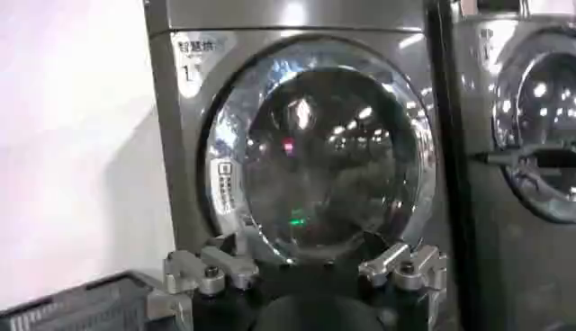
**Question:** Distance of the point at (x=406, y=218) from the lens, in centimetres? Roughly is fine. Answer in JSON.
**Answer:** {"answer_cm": 66}

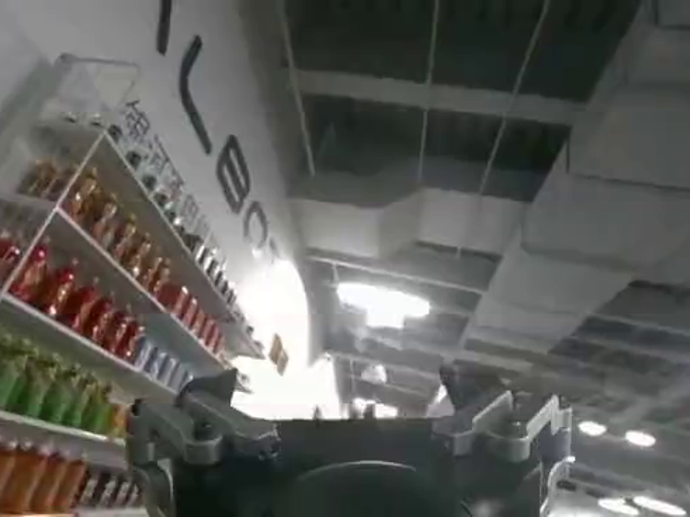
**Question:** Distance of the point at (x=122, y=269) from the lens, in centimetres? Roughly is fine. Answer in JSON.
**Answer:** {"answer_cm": 183}

